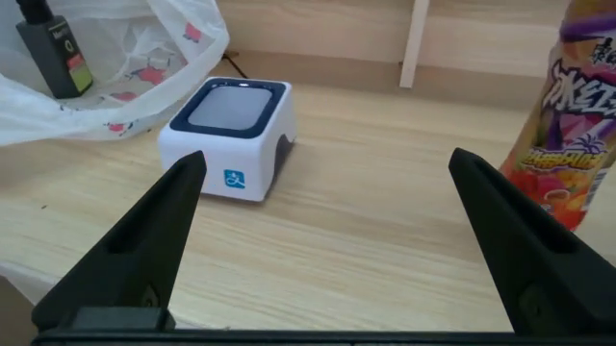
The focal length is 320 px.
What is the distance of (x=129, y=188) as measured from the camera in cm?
31.1

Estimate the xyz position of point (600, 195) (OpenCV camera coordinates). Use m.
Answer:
(0.279, 0.019, 0.295)

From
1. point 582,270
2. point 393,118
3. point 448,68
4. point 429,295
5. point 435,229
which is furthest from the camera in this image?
point 448,68

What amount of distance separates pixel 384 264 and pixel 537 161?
0.129 metres

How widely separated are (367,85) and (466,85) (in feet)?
0.488

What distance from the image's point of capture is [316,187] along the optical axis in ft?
1.010

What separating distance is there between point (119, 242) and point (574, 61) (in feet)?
0.775

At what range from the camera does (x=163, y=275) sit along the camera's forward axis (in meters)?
0.084

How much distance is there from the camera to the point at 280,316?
0.694 feet

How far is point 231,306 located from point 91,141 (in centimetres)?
29.4

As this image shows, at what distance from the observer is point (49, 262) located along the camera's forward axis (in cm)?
24.9

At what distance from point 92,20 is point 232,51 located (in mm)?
234

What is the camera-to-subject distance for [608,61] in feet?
0.536

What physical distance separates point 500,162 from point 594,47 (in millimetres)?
184

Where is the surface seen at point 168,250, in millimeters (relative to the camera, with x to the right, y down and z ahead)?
(-38, 21, 87)

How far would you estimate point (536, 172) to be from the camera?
217 millimetres

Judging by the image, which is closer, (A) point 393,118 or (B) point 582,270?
(B) point 582,270

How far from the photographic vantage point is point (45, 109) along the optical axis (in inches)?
13.84

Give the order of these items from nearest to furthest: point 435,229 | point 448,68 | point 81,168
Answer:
point 435,229 < point 81,168 < point 448,68

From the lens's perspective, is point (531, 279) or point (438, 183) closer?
point (531, 279)

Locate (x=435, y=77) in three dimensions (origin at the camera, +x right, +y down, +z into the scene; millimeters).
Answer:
(208, -157, 500)

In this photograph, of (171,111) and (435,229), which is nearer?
(435,229)

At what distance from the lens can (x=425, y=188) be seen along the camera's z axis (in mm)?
304
